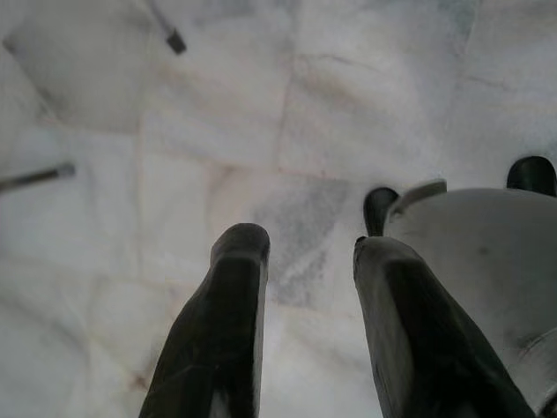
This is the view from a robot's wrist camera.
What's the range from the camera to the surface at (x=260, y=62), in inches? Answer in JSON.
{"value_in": 24.9}

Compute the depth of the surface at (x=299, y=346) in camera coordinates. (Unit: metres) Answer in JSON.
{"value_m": 0.684}

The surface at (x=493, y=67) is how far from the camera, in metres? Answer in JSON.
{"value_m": 0.578}

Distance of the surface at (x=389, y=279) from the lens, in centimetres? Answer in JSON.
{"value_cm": 7.4}

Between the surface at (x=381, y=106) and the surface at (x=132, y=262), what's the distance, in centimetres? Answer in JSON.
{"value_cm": 56.2}

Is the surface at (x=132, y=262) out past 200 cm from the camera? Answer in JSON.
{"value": false}

